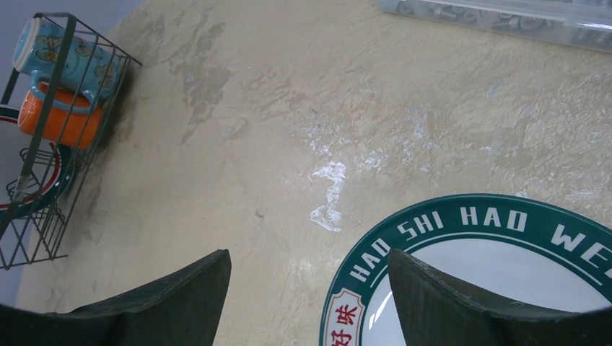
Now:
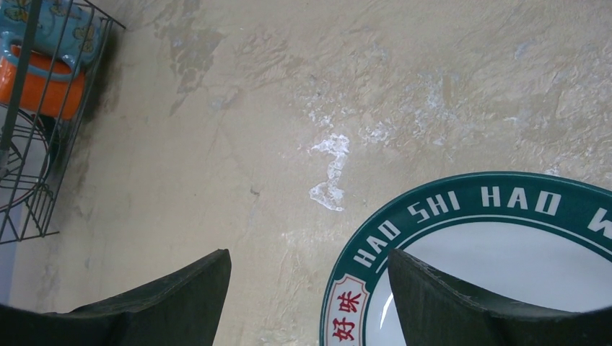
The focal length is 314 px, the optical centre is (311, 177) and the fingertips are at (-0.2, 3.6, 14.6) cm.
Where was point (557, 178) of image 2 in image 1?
[524, 199]
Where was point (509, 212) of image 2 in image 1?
[485, 229]
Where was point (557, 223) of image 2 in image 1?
[526, 239]
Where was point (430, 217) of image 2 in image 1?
[417, 235]
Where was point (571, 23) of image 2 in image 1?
[531, 68]
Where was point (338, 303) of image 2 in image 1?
[336, 316]
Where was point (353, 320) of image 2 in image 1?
[350, 332]
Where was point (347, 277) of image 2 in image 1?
[344, 291]
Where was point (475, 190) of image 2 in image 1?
[455, 210]
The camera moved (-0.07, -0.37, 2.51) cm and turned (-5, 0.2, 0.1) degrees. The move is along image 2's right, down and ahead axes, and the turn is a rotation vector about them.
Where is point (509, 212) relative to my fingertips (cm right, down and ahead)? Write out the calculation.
Same point in image 1: (485, 229)
Lens distortion: small
Corrected for the turn = (485, 229) rotated by (5, -0.2, -0.1) degrees = (482, 201)
Shift in x = 482 - 509 = -27 px
Pixels from centre = 482 - 311 = 171 px
Depth = (focal length · move right - pixels from centre · move ahead) / shift = (314 · (-0.07) - 171 · 2.51) / (-27) = (-21.98 - 429.21) / (-27) = -451.19 / (-27) = 16.7 cm
Right of the camera ≈ 10.7 cm
Down from the camera ≈ 1.9 cm
From the fingertips = (right, down, depth) - fingertips = (10.7, 1.9, 16.7) - (-0.2, 3.6, 14.6) = (10.9, -1.7, 2.1) cm
Would the fingertips close on that exact spot? no
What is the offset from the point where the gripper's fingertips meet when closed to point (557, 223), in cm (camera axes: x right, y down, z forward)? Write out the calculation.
Same point in image 1: (526, 239)
Lens distortion: small
Corrected for the turn = (526, 239) rotated by (5, -0.2, -0.1) degrees = (522, 210)
Shift in x = 522 - 557 = -35 px
Pixels from centre = 522 - 311 = 211 px
Depth = (focal length · move right - pixels from centre · move ahead) / shift = (314 · (-0.07) - 211 · 2.51) / (-35) = (-21.98 - 529.61) / (-35) = -551.59 / (-35) = 15.8 cm
Right of the camera ≈ 12.6 cm
Down from the camera ≈ 2.4 cm
From the fingertips = (right, down, depth) - fingertips = (12.6, 2.4, 15.8) - (-0.2, 3.6, 14.6) = (12.8, -1.2, 1.2) cm
Would the fingertips close on that exact spot? no
